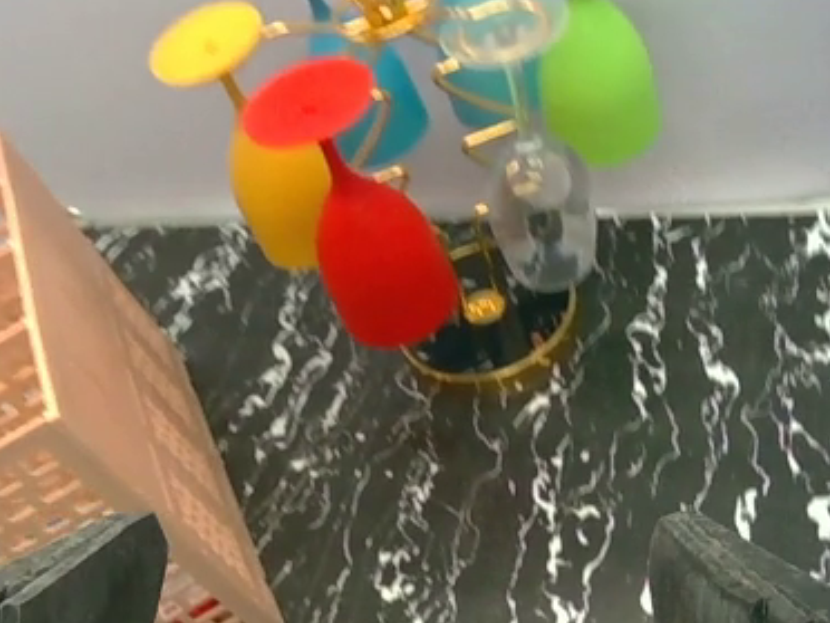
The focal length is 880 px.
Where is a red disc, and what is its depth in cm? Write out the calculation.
Position in the image: (306, 103)
Endpoints: (249, 133), (369, 73)
Size in pixels = √((369 - 249)² + (133 - 73)²) = 134 px
Real size ≈ 7.1 cm
Distance from the camera = focal length × real size / size in pixels = 880 × 7.1 / 134 = 46.6 cm
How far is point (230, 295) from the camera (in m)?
0.879
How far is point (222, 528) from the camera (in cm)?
63.3
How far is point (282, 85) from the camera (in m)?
0.484
